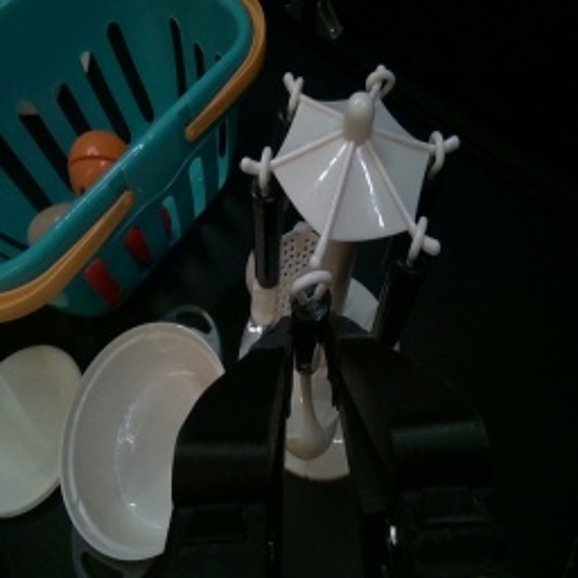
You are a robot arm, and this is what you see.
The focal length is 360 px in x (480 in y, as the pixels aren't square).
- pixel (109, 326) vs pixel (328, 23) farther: pixel (328, 23)
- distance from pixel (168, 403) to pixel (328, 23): 393 millimetres
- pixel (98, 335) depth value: 325 millimetres
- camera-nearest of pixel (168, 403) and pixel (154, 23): pixel (168, 403)
